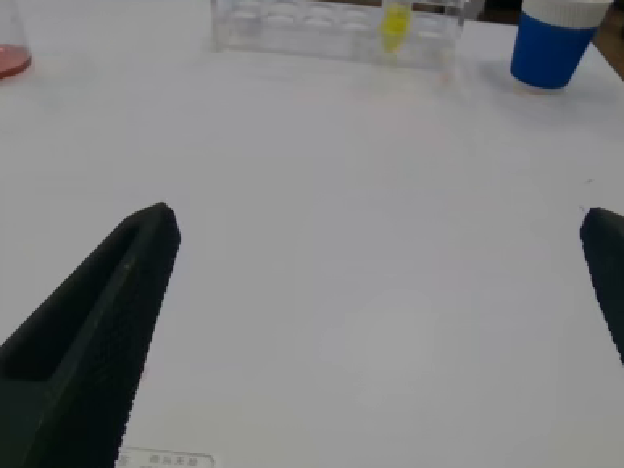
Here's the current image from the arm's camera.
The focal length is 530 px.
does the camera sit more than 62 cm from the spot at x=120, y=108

Nope.

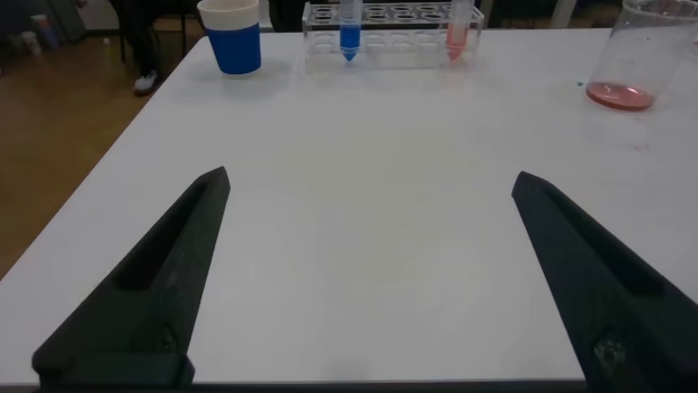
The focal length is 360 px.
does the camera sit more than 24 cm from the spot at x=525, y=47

Yep.

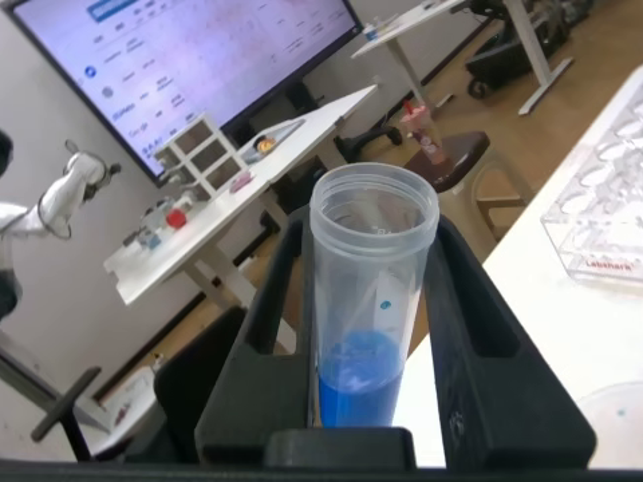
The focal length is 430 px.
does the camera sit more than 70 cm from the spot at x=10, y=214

Yep.

